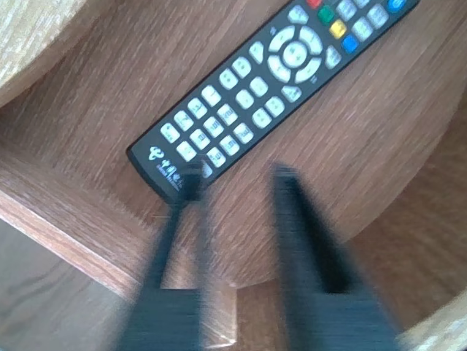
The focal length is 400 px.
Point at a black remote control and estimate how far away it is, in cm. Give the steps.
Position in the image: (268, 73)
Edges: (244, 42), (300, 106)
Apparent size = √((300 − 244)² + (106 − 42)²) = 85 px
Physical size ≈ 5.0 cm
Distance from the camera = focal length × physical size ÷ apparent size = 400 × 5.0 ÷ 85 = 23.5 cm
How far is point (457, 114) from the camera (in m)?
0.245
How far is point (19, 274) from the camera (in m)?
0.802
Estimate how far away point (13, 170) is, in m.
0.237
